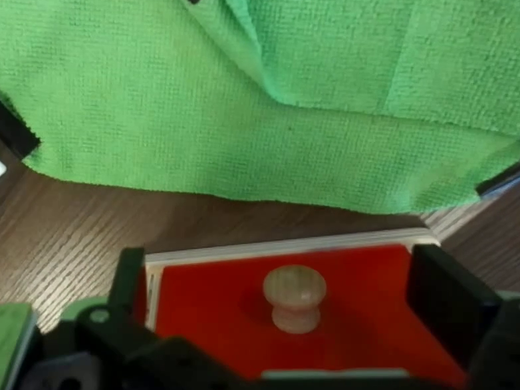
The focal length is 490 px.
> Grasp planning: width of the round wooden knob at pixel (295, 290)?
The round wooden knob at pixel (295, 290): about 2.1 centimeters.
